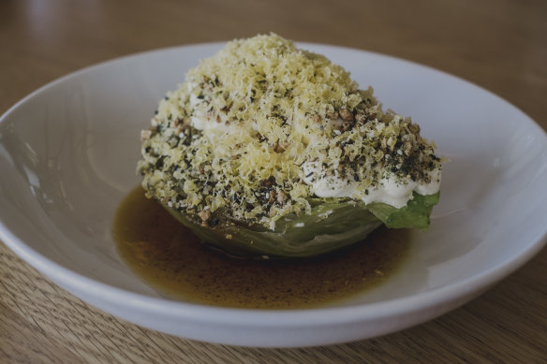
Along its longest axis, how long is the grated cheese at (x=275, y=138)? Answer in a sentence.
The estimated length of the grated cheese at (x=275, y=138) is 11.9cm.
